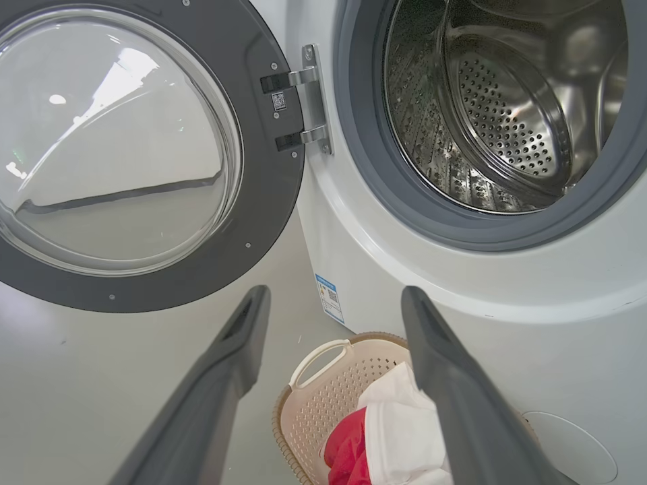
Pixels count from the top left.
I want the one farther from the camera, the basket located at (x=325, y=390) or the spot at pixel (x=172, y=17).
basket located at (x=325, y=390)
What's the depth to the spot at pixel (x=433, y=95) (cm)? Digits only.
68.5
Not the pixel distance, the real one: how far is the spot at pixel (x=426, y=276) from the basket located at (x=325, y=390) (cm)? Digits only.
23.3
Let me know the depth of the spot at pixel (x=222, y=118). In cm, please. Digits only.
41.7
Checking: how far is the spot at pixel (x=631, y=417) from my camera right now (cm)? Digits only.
29.0
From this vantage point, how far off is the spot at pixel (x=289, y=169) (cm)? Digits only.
48.7
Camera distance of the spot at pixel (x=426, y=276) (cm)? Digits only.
45.2
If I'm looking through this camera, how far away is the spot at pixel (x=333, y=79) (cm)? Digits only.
43.4
